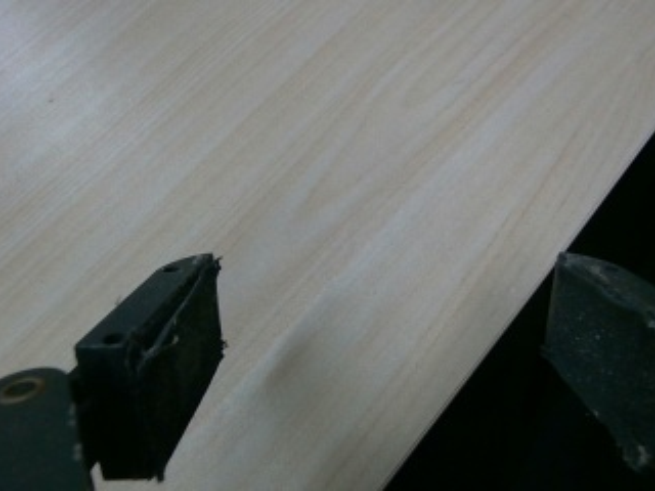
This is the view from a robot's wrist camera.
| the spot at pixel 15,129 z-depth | 0.18 m |
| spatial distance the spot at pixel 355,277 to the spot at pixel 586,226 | 0.07 m |
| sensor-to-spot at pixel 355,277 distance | 0.13 m |
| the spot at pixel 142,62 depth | 0.18 m |
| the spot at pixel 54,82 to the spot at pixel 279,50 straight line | 0.09 m |
